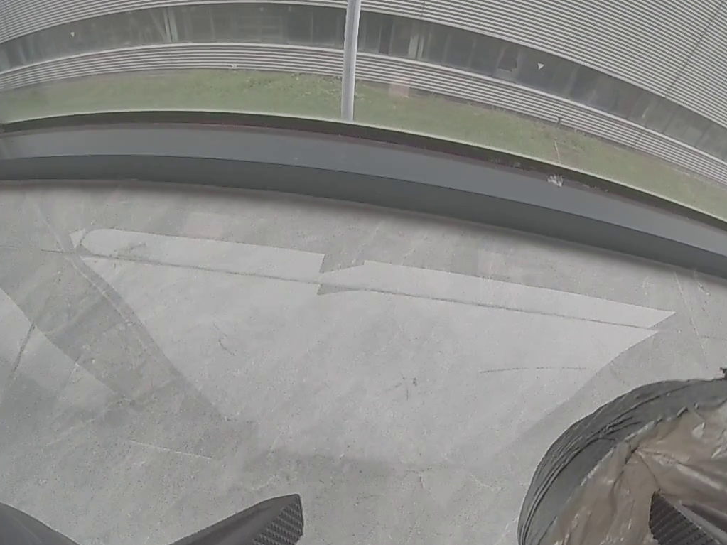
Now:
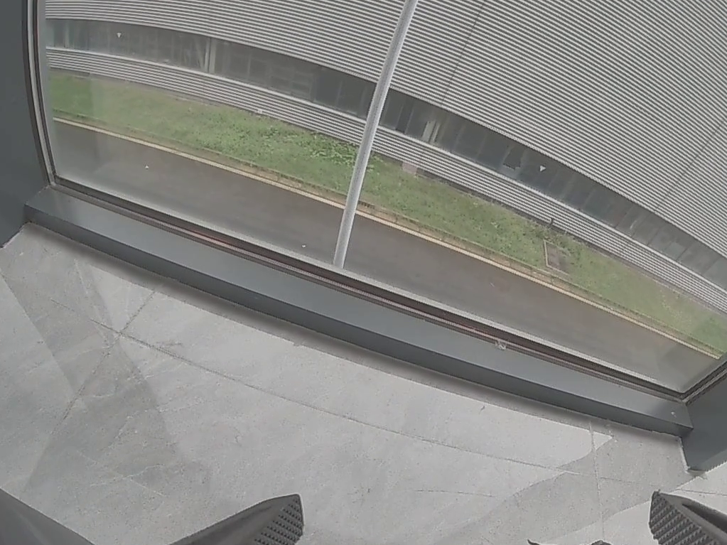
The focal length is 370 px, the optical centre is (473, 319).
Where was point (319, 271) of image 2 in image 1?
[310, 125]
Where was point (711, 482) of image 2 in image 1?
out of view
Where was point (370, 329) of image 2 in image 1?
[383, 175]
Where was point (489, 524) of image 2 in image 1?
[585, 405]
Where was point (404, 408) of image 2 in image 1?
[444, 270]
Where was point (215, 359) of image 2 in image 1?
[187, 252]
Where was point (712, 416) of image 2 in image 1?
out of view
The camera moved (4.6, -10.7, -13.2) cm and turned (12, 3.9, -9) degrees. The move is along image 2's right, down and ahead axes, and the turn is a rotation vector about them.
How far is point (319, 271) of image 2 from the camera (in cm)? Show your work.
Match in image 1: (310, 125)
Lens distortion: too large to triangulate
Depth by eye ~ 56.2 cm
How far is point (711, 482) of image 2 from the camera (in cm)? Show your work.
Match in image 1: out of view, so can't triangulate
Depth by eye ~ 69.4 cm
